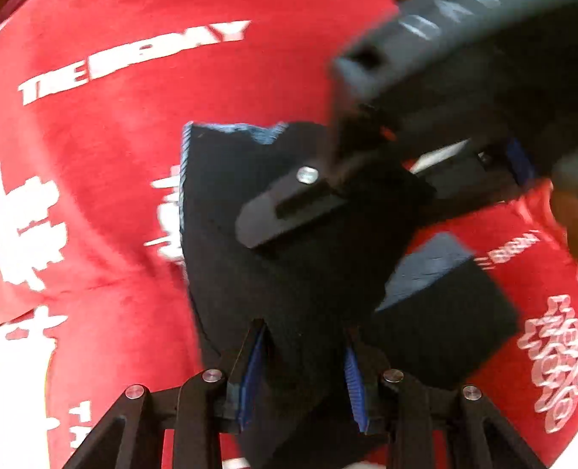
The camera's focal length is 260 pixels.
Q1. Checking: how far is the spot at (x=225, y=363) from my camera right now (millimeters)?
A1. approx. 82 mm

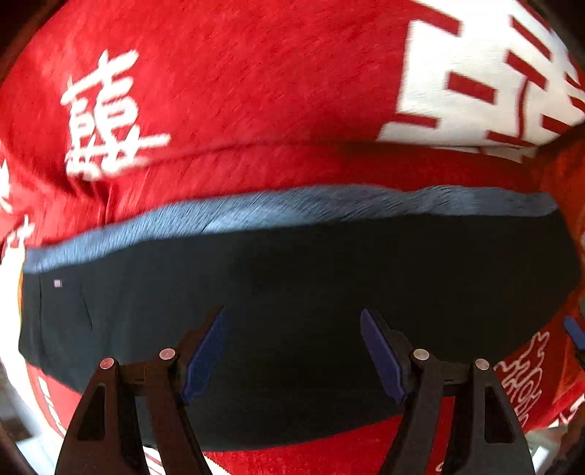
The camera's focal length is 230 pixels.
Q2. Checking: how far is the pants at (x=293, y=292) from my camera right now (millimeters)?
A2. approx. 144 mm

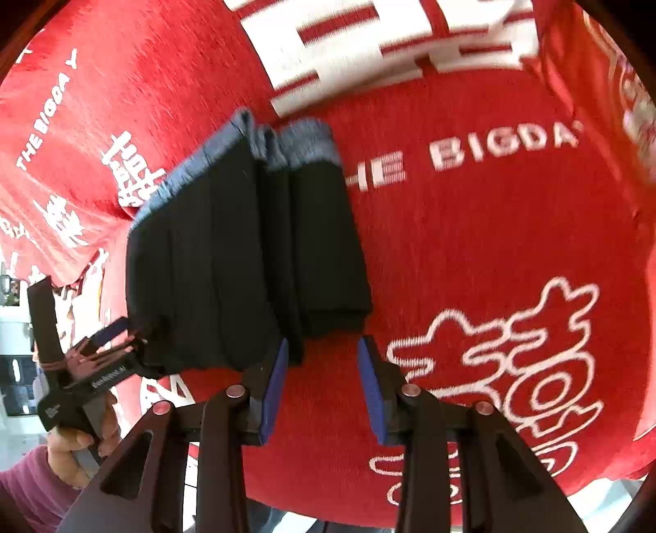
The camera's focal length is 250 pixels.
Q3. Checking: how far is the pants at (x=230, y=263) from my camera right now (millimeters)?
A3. approx. 159 mm

